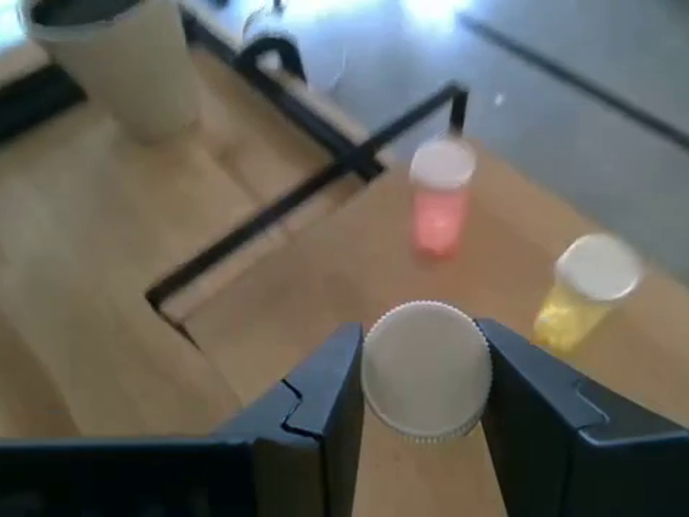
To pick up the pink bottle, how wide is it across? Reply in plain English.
About 0.026 m, judging by the image.
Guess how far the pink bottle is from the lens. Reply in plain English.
Its depth is about 0.199 m.
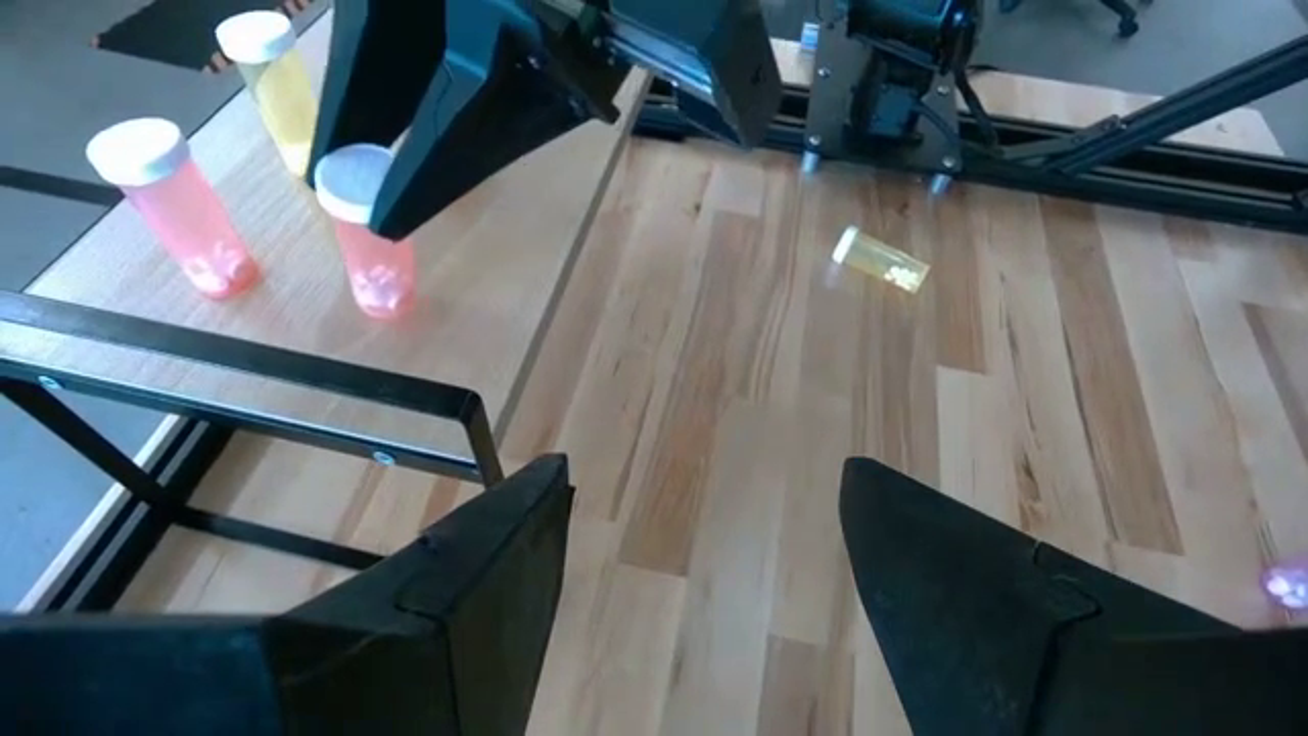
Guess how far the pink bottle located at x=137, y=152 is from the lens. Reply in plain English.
Its depth is about 0.207 m.
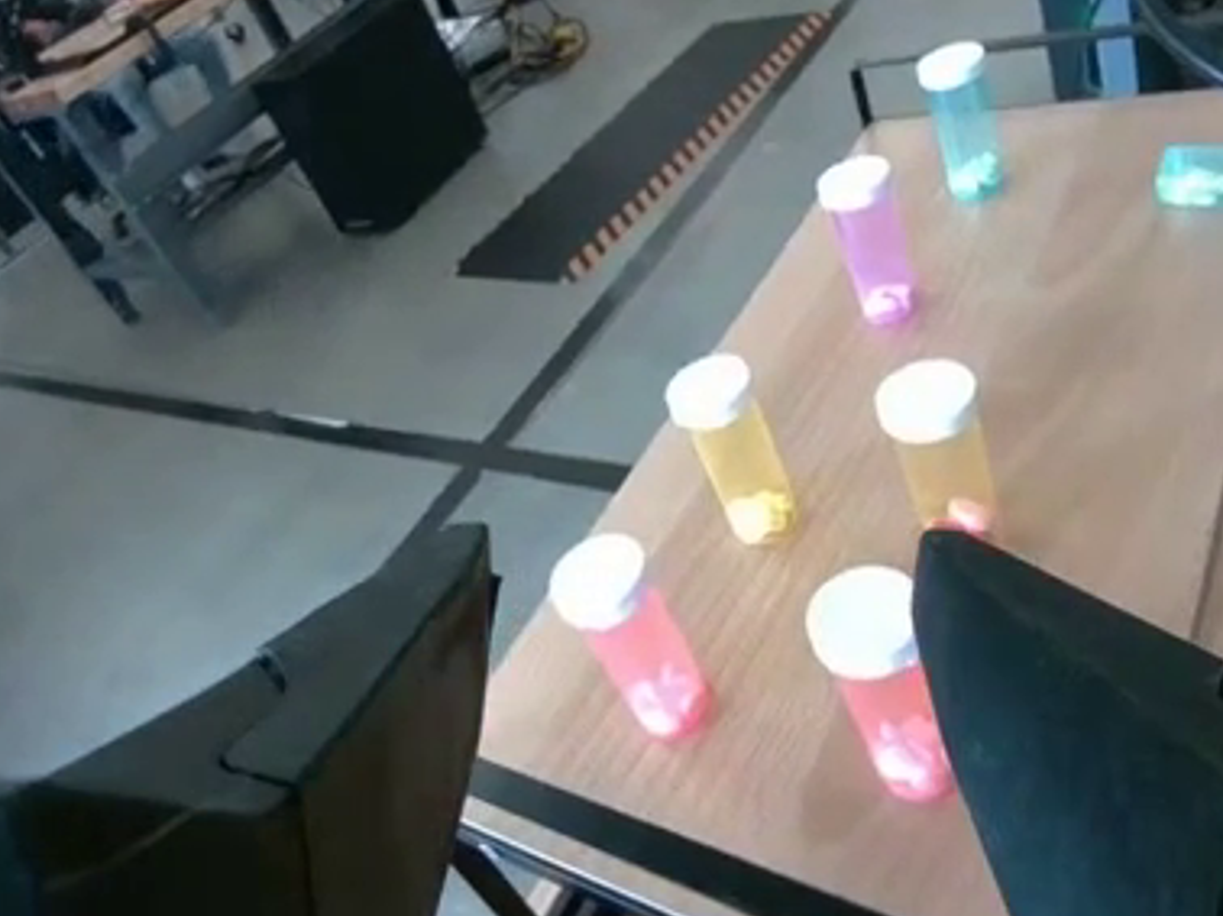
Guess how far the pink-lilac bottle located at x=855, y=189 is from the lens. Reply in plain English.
Its depth is about 0.382 m.
